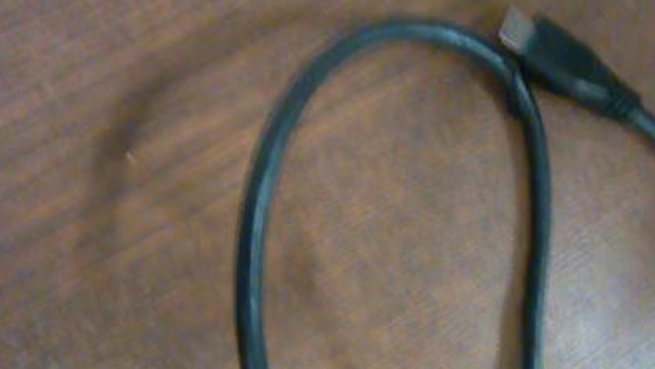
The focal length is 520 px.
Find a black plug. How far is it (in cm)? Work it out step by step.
Location: (560, 62)
Edges: (503, 24), (631, 109)
Span in the image = sqrt((631 - 503)^2 + (109 - 24)^2) = 154 px
Actual span ≈ 4.5 cm
Depth = focal length * actual span / span in the image = 520 * 4.5 / 154 = 15.2 cm
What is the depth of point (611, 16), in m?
0.151
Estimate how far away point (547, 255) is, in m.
0.153
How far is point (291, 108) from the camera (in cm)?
13.6
